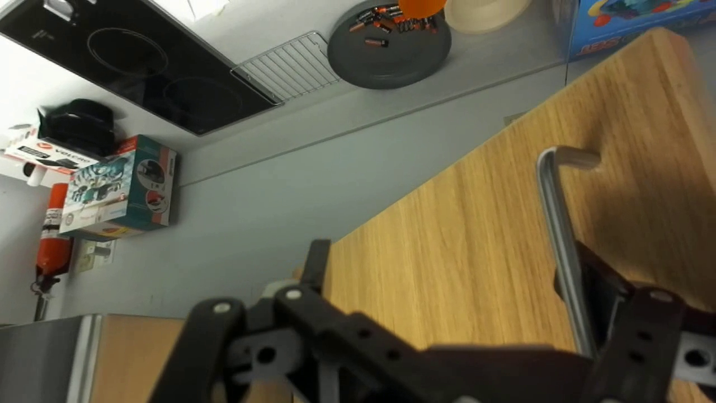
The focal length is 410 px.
| nearer to lens (the teal box near (119, 190) / the dark plate near (389, 56)) | the dark plate |
| the bent metal bar handle near (561, 240) depth | 6 inches |
| width of the teal box near (119, 190) | 13 inches |
| the dark plate near (389, 56) ↔ the black cooktop near (139, 61) distance | 21 inches |
| real distance the bent metal bar handle near (561, 240) to the teal box near (119, 190) | 48 inches |
